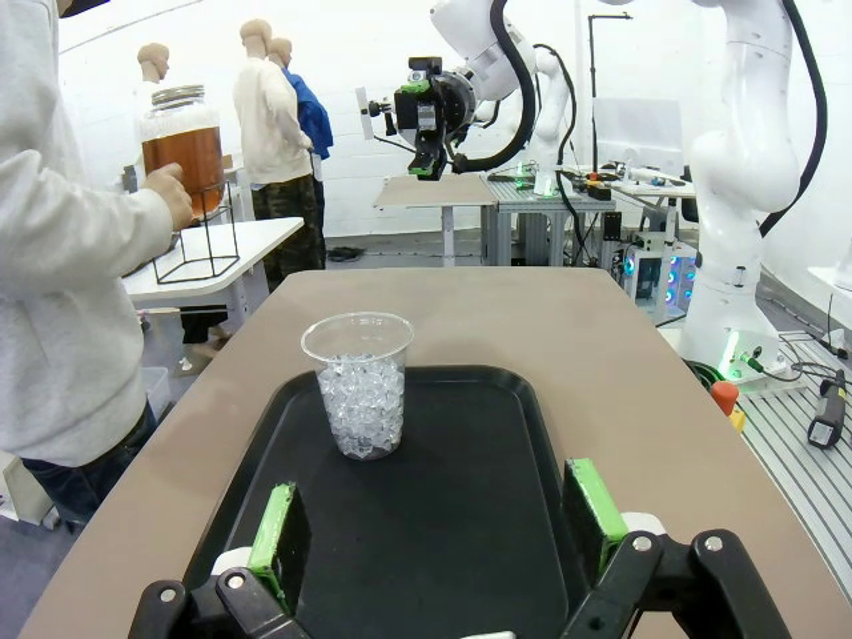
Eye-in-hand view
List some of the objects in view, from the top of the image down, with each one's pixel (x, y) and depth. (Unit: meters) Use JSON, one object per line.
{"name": "mannequin", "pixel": [314, 120], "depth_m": 2.423}
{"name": "mannequin", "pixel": [277, 161], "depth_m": 2.070}
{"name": "white table", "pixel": [451, 191], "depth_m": 2.525}
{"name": "white table", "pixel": [662, 199], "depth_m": 2.571}
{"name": "white table", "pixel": [254, 240], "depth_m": 1.085}
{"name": "black wire stand", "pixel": [173, 266], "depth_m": 0.939}
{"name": "white table", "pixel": [827, 274], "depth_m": 0.893}
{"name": "mannequin", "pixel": [199, 324], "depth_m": 2.329}
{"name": "clear plastic cup", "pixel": [360, 358], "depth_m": 0.363}
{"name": "orange plastic cap", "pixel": [726, 394], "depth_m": 0.522}
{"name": "black plastic tray", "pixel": [461, 531], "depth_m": 0.333}

